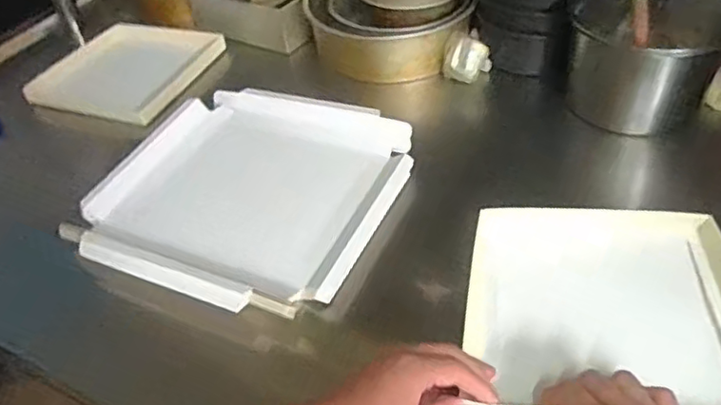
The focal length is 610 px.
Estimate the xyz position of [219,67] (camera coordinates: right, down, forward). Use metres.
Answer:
(-0.227, -0.218, 0.975)

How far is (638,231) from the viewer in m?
0.614

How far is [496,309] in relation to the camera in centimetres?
56.3

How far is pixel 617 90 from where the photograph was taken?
2.515 ft

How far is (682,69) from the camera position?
712mm

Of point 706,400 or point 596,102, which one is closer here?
point 706,400

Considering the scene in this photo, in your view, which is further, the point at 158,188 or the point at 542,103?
the point at 542,103

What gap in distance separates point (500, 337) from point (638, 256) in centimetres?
17.0

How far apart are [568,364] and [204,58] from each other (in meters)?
0.704

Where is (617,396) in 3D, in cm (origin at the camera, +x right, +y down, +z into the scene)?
(19.2, 14.5, 45.4)

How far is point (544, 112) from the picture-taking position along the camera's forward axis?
2.784 feet

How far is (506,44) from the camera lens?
86.8cm

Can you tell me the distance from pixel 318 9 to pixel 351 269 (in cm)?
47.4

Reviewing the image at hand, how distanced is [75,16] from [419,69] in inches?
25.71

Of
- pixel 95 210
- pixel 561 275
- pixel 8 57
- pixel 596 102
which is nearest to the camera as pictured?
pixel 561 275

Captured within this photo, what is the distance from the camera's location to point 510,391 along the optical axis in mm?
524

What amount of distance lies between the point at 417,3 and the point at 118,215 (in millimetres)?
505

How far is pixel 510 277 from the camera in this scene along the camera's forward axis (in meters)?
0.582

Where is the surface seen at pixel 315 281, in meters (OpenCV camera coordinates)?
(-0.045, 0.079, 0.601)

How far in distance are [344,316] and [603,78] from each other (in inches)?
17.51

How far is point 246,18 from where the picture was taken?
960 millimetres

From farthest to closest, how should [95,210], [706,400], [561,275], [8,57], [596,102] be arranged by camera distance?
[8,57] > [596,102] > [95,210] > [561,275] > [706,400]
